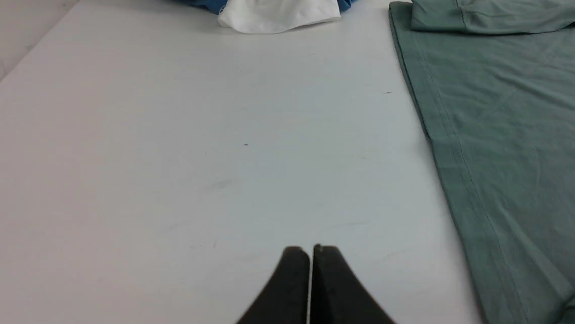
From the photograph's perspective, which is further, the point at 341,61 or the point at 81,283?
the point at 341,61

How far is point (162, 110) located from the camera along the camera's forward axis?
41.8 centimetres

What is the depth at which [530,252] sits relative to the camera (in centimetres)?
26.7

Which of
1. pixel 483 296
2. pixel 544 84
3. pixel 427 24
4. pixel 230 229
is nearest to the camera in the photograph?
pixel 483 296

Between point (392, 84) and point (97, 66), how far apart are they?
308 mm

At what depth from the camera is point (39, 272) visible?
0.286 m

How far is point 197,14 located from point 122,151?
0.279 meters

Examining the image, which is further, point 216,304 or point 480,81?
point 480,81

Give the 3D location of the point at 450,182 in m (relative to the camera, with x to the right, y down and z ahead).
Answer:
(0.114, 0.014, 0.319)

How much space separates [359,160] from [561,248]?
0.143 meters

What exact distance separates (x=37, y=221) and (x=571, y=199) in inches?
14.17

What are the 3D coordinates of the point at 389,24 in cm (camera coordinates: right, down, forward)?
(11.9, -15.9, 53.0)

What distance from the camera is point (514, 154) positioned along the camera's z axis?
336 millimetres

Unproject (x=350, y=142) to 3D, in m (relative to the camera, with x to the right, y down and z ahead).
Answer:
(0.050, -0.016, 0.363)

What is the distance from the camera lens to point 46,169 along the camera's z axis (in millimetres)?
363

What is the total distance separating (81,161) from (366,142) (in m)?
0.226

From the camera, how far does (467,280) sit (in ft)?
0.848

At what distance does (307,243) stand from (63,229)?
0.541ft

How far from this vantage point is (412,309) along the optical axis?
9.73 inches

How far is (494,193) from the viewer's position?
1.005ft

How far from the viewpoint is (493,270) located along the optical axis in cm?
25.9

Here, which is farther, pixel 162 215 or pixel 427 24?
pixel 427 24

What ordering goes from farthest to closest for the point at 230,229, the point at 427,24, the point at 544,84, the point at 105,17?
1. the point at 105,17
2. the point at 427,24
3. the point at 544,84
4. the point at 230,229
